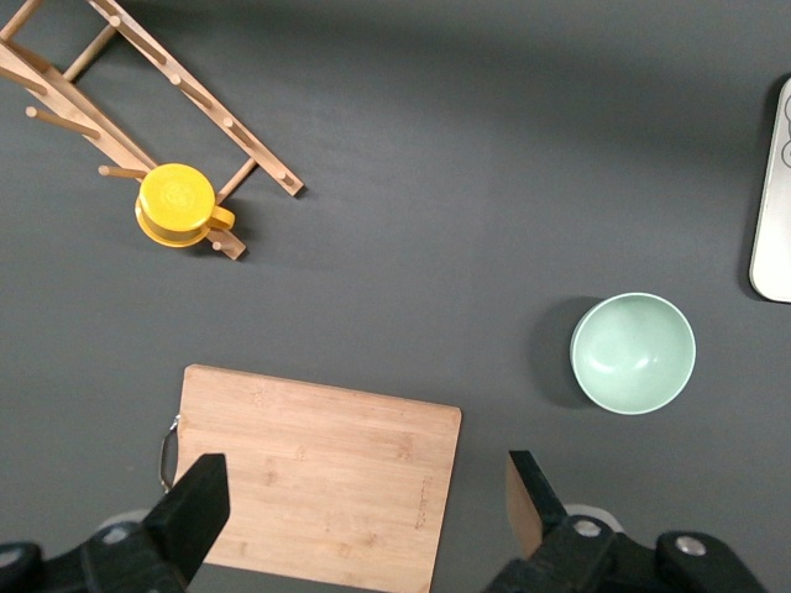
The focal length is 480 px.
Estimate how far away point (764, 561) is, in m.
0.595
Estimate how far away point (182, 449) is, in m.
0.575
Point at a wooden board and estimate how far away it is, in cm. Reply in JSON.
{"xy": [339, 472], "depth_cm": 57.5}
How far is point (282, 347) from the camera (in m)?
0.577
